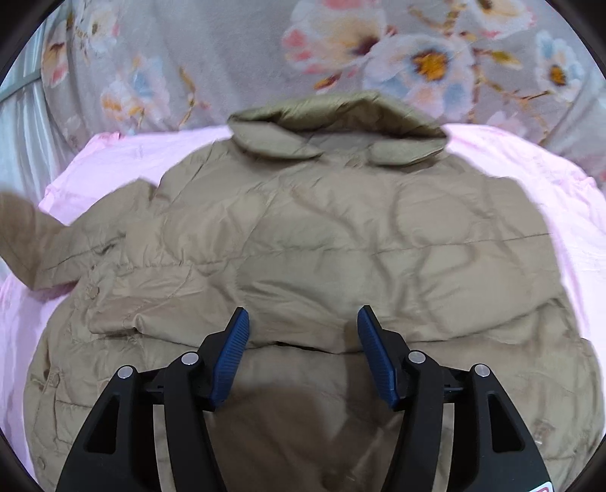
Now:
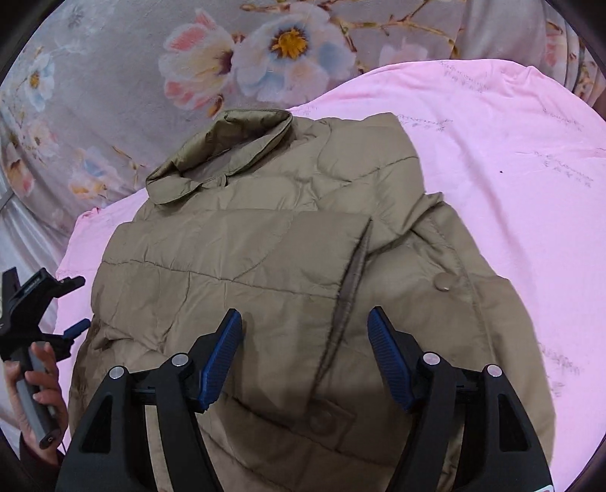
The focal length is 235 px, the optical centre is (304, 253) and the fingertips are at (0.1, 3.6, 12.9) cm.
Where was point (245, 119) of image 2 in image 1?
[400, 115]
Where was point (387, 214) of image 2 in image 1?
[544, 279]
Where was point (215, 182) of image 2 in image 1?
[343, 161]
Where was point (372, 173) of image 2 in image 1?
[535, 237]
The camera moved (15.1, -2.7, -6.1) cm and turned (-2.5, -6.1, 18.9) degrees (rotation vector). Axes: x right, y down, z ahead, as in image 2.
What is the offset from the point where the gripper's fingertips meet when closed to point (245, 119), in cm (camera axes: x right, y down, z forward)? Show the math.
In image 1: (400, 115)
Lens distortion: too large to triangulate
Estimated depth ≈ 26.4 cm
Right of the camera ≈ -7.7 cm
Down from the camera ≈ -17.5 cm
Offset = (right, down, depth) - fingertips = (-7.7, -17.5, 26.4) - (0.1, 3.6, 12.9) = (-7.8, -21.1, 13.5) cm
Is that point where the fingertips would close? no
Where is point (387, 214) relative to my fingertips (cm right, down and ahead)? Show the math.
In image 1: (544, 279)
Lens distortion: too large to triangulate
Estimated depth ≈ 15.4 cm
Right of the camera ≈ 5.7 cm
Down from the camera ≈ -2.7 cm
Offset = (right, down, depth) - fingertips = (5.7, -2.7, 15.4) - (0.1, 3.6, 12.9) = (5.6, -6.3, 2.5) cm
Is that point where the fingertips would close? no
